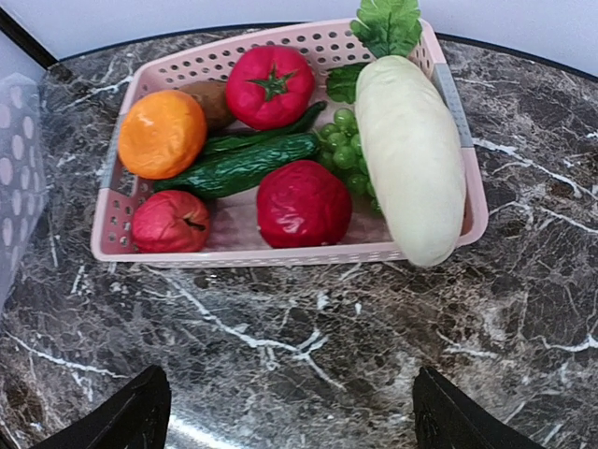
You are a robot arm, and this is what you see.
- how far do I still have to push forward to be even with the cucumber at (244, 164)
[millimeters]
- 193 millimetres
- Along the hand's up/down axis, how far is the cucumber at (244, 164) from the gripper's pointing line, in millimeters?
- 21 millimetres up
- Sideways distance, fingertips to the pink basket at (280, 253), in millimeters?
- 7 millimetres to the left
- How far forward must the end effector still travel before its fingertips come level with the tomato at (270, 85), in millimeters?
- 213 millimetres
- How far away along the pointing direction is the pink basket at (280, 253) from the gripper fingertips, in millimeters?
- 106 millimetres
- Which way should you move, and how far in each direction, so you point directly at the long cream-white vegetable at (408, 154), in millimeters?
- 62 millimetres to the right; 52 millimetres up
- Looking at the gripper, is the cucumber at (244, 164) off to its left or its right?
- left
